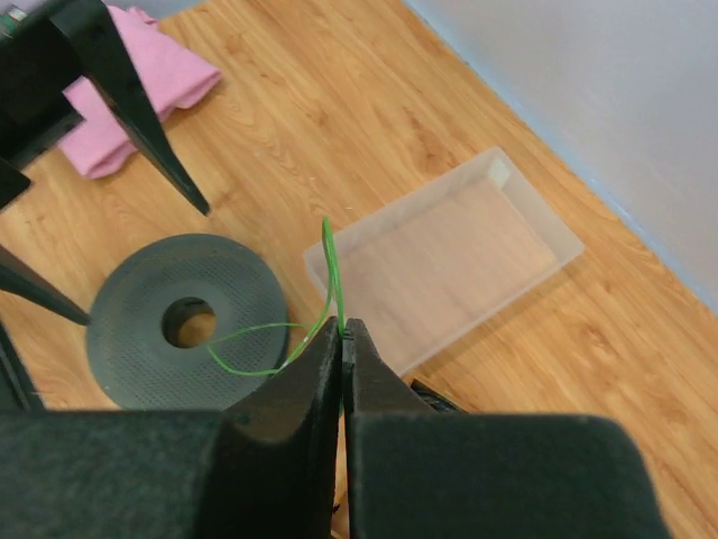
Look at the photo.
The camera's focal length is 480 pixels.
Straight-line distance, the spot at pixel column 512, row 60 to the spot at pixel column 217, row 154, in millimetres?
429 mm
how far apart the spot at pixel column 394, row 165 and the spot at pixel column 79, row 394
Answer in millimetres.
467 mm
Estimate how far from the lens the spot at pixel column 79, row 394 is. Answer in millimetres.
524 mm
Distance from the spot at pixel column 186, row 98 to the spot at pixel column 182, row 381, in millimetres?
384 mm
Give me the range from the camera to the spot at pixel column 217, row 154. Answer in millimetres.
646 mm
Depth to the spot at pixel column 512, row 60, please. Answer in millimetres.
671 mm
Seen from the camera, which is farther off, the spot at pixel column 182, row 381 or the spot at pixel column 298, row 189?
The spot at pixel column 298, row 189
